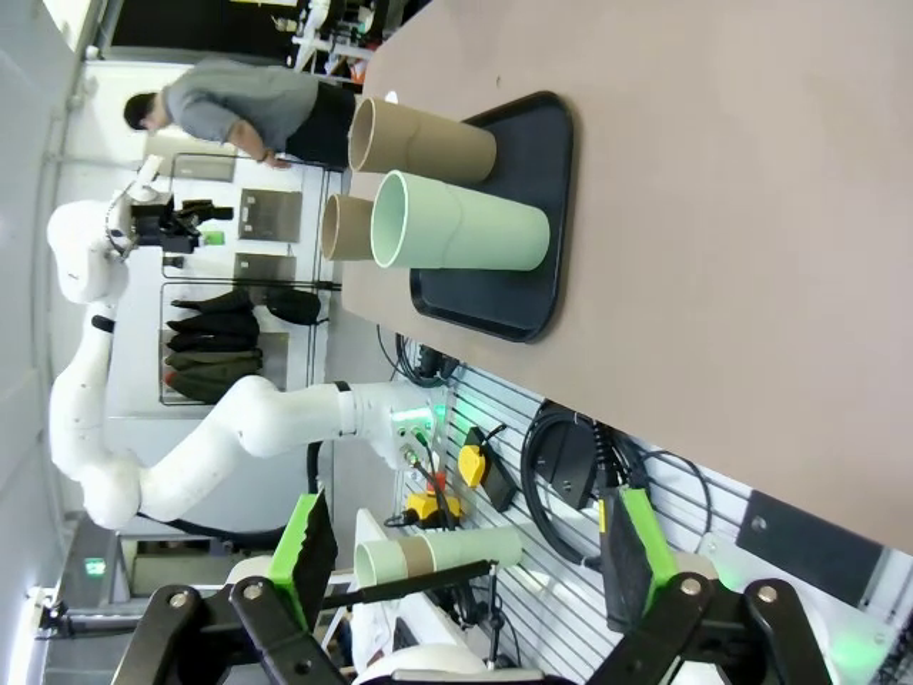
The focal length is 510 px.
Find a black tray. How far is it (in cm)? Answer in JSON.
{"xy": [508, 306], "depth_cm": 56.0}
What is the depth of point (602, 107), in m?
0.423
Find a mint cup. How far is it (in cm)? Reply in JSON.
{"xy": [430, 224], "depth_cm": 42.2}
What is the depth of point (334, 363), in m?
4.230
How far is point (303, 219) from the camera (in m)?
3.976
